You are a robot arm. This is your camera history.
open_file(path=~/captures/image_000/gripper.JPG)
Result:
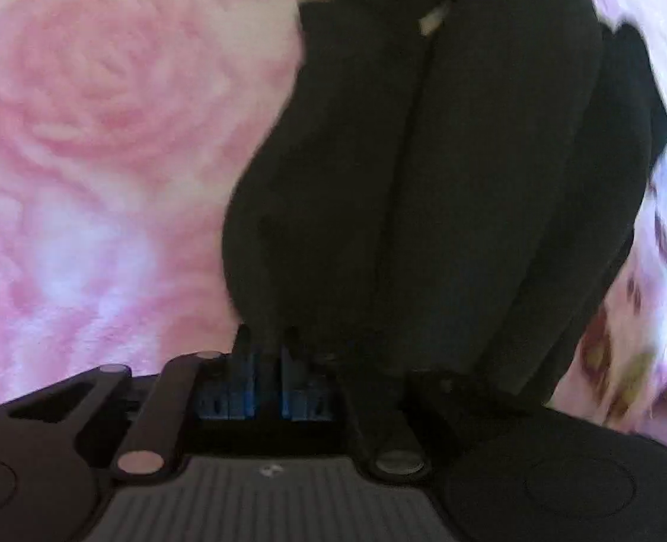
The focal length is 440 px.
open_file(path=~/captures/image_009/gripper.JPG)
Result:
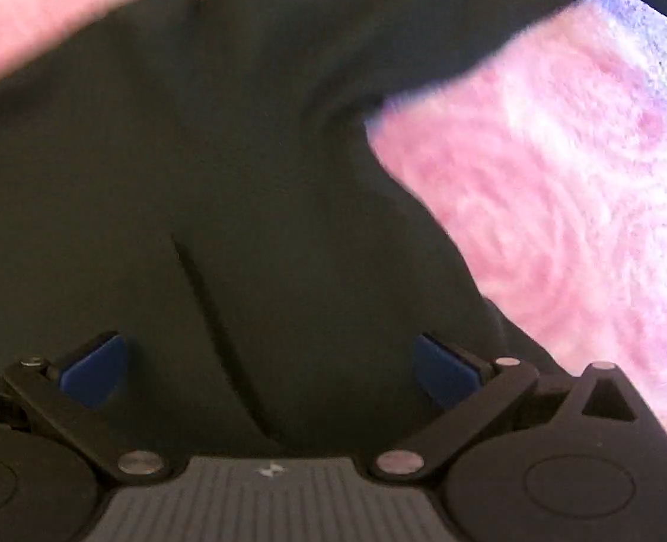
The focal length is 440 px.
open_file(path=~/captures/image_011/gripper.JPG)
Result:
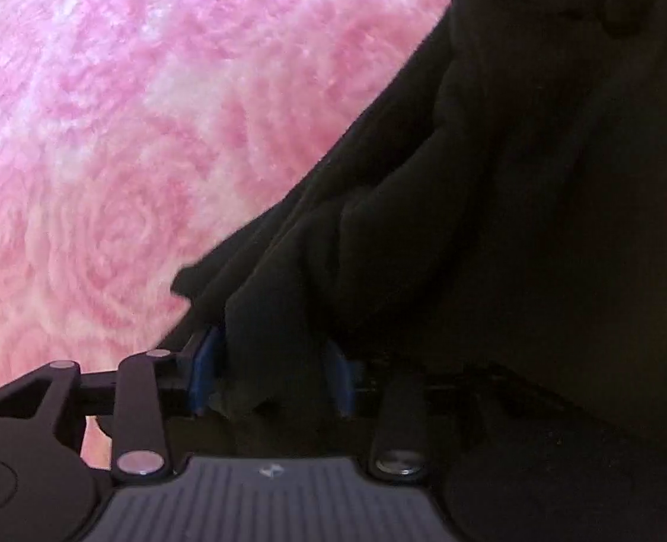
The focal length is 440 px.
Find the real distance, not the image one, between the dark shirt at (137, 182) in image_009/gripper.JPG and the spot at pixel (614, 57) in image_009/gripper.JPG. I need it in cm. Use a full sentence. The dark shirt at (137, 182) in image_009/gripper.JPG and the spot at pixel (614, 57) in image_009/gripper.JPG are 32 centimetres apart.
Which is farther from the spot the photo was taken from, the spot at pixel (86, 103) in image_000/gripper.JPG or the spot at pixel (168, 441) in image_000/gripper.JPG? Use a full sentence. Comparing how far the spot at pixel (86, 103) in image_000/gripper.JPG and the spot at pixel (168, 441) in image_000/gripper.JPG are from the camera, the farther is the spot at pixel (86, 103) in image_000/gripper.JPG.
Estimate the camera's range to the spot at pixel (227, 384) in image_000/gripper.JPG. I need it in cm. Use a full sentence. The photo places the spot at pixel (227, 384) in image_000/gripper.JPG at a depth of 10 centimetres.
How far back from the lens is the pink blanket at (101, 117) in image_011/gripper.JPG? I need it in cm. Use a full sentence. Looking through the camera, the pink blanket at (101, 117) in image_011/gripper.JPG is about 22 centimetres away.
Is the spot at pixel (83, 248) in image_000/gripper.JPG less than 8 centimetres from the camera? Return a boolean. false
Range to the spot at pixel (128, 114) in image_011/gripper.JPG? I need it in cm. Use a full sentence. From the lens, the spot at pixel (128, 114) in image_011/gripper.JPG is about 21 centimetres away.
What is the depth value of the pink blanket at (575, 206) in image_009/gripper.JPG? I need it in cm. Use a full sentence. The pink blanket at (575, 206) in image_009/gripper.JPG is at a depth of 20 centimetres.
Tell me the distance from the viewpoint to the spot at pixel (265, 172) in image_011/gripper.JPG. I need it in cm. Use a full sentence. Measured from the camera, the spot at pixel (265, 172) in image_011/gripper.JPG is 19 centimetres away.
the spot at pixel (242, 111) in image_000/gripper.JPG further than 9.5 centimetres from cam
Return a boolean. true
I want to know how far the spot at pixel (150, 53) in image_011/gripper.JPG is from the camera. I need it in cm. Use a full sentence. The z-distance from the camera to the spot at pixel (150, 53) in image_011/gripper.JPG is 21 centimetres.
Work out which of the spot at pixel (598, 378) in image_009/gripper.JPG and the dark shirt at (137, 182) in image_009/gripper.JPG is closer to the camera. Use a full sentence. Out of the spot at pixel (598, 378) in image_009/gripper.JPG and the dark shirt at (137, 182) in image_009/gripper.JPG, closest to the camera is the spot at pixel (598, 378) in image_009/gripper.JPG.
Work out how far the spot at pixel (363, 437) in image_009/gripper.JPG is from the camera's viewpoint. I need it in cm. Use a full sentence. The z-distance from the camera to the spot at pixel (363, 437) in image_009/gripper.JPG is 15 centimetres.
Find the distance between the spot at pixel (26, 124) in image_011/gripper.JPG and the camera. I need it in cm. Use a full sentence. The distance between the lens and the spot at pixel (26, 124) in image_011/gripper.JPG is 24 centimetres.
